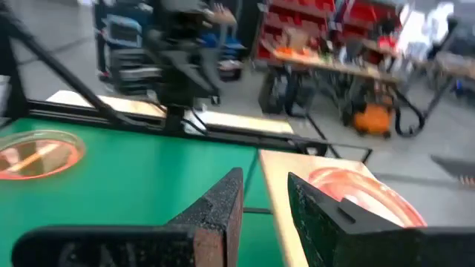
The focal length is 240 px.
the translucent orange plate at (340, 182) lateral side relative to the gripper:
Right
Cam-frame TCP up/down to face the translucent orange plate at (340, 182):
Down
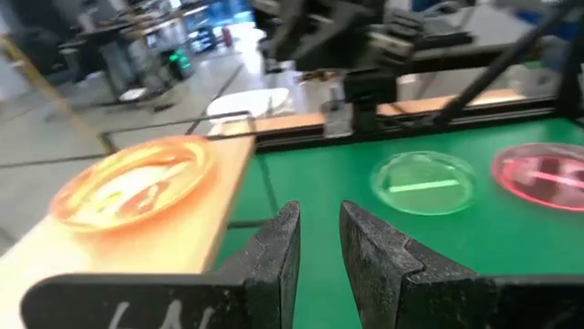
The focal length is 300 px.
the translucent orange plate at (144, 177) lateral side relative to the gripper:
Left
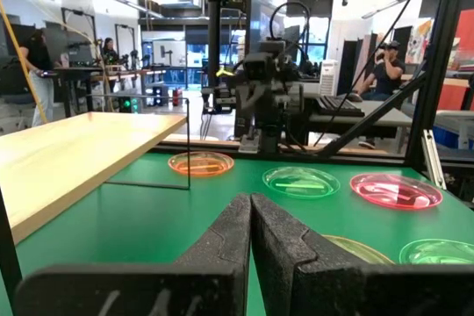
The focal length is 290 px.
the green plate at (427, 251) lateral side relative to the gripper:
Right
